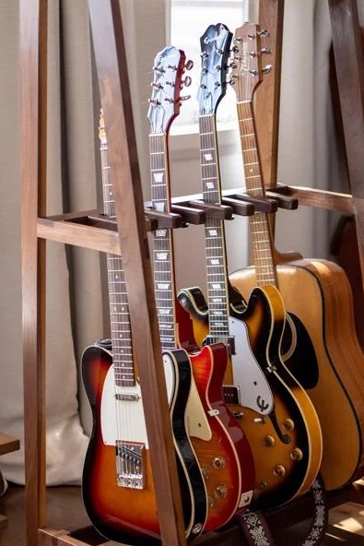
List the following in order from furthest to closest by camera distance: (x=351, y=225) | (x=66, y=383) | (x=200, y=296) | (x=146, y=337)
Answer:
(x=351, y=225) → (x=66, y=383) → (x=200, y=296) → (x=146, y=337)

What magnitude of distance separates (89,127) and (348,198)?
2.49 feet

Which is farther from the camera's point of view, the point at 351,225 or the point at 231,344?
the point at 351,225

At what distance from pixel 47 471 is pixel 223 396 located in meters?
0.77

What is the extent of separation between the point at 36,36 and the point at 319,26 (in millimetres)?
1480

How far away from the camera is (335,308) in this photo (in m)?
2.50

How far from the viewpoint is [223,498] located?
2249 mm

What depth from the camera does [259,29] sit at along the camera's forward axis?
2.46m

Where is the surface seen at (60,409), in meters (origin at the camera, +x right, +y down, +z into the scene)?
(-0.33, 0.37, 2.96)

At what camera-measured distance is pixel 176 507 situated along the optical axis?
2068 millimetres

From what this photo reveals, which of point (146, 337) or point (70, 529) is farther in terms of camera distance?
point (70, 529)

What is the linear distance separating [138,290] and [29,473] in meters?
0.59

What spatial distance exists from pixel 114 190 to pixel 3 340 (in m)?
0.91

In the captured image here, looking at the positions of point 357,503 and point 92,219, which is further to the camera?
point 357,503

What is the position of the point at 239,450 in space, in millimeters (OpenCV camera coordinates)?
(118, 366, 2261)

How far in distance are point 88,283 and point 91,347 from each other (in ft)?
2.06

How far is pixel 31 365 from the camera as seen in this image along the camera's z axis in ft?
7.62

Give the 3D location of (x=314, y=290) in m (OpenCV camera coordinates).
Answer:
(0.30, 0.04, 2.47)

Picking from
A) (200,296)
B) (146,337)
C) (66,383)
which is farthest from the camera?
(66,383)

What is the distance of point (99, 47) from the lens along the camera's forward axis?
200 centimetres

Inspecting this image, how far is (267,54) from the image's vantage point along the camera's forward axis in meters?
2.59

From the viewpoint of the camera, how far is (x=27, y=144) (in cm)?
225

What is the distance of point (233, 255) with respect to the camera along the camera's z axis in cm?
341
